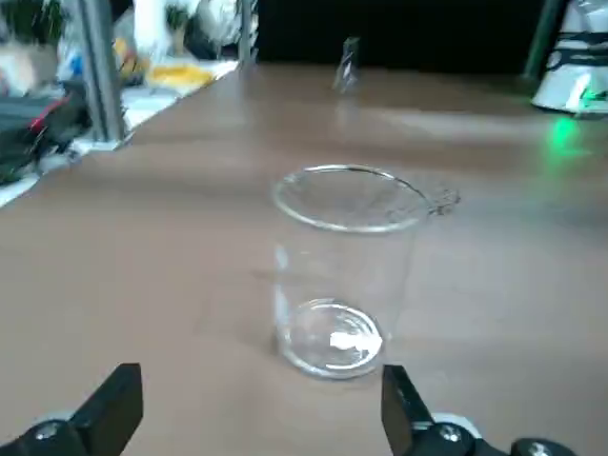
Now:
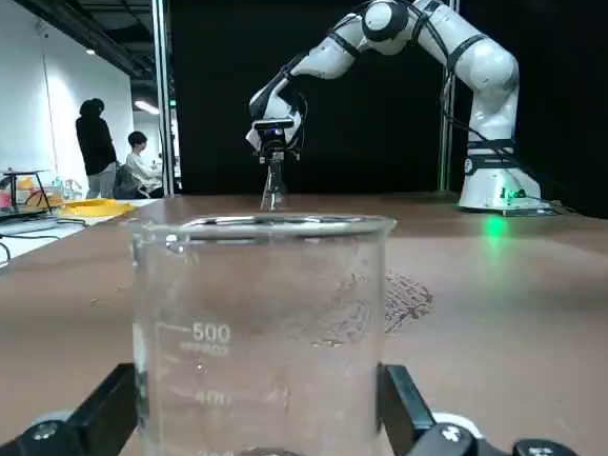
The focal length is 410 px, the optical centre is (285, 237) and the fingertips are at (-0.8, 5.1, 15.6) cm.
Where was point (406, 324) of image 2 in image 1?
[432, 219]
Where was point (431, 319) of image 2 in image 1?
[453, 217]
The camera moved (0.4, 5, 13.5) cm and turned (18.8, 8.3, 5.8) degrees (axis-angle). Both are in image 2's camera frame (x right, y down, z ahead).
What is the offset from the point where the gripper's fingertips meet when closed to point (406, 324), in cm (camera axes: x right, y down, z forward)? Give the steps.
In image 1: (432, 219)
Lens distortion: small
With the camera's turn undone = (432, 219) rotated by (-18.8, -8.3, -5.8) degrees = (376, 343)
Disparity in x = 376 − 406 = -30 px
Pixels from centre = 376 − 285 = 91 px
Depth = (focal length × move right − pixels from centre × move ahead) ÷ disparity = (410 × 0.4 − 91 × 13.5) ÷ (-30) = (164 − 1228.5) ÷ (-30) = -1064.5 ÷ (-30) = 35.5 cm
Right of the camera = (x − centre x) × depth ÷ focal length = (406 − 285) × 35.5 ÷ 410 = 10.5 cm
Down from the camera = (y − centre y) × depth ÷ focal length = (324 − 237) × 35.5 ÷ 410 = 7.5 cm
From the fingertips = (right, down, depth) − fingertips = (10.5, 7.5, 35.5) − (-0.8, 5.1, 15.6) = (11.3, 2.4, 19.9) cm
Would closing now pinch that exact spot? no
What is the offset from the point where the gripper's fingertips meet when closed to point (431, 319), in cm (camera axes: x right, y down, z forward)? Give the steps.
In image 1: (453, 217)
Lens distortion: small
With the camera's turn undone = (453, 217) rotated by (-18.8, -8.3, -5.8) degrees = (395, 338)
Disparity in x = 395 − 431 = -36 px
Pixels from centre = 395 − 285 = 110 px
Depth = (focal length × move right − pixels from centre × move ahead) ÷ disparity = (410 × 0.4 − 110 × 13.5) ÷ (-36) = (164 − 1485) ÷ (-36) = -1321 ÷ (-36) = 36.7 cm
Right of the camera = (x − centre x) × depth ÷ focal length = (431 − 285) × 36.7 ÷ 410 = 13.1 cm
Down from the camera = (y − centre y) × depth ÷ focal length = (319 − 237) × 36.7 ÷ 410 = 7.3 cm
From the fingertips = (right, down, depth) − fingertips = (13.1, 7.3, 36.7) − (-0.8, 5.1, 15.6) = (13.9, 2.2, 21.1) cm
Would closing now pinch that exact spot? no
